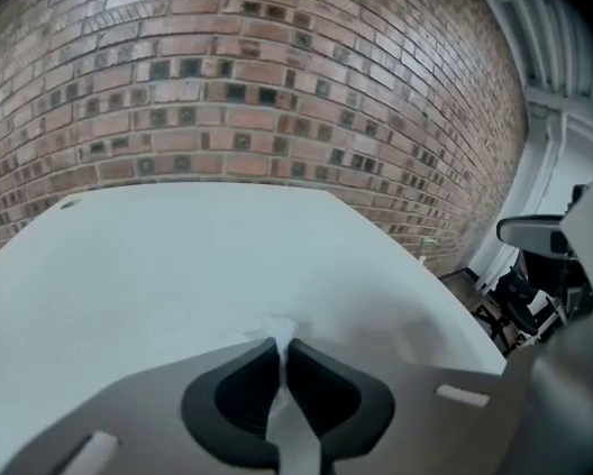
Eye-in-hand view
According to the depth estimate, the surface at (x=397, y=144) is 0.555 metres from the camera.
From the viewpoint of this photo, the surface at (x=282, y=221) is 0.280 metres away.
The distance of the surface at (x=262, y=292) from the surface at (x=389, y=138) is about 0.666 metres.
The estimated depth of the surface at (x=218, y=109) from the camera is 0.338 metres.
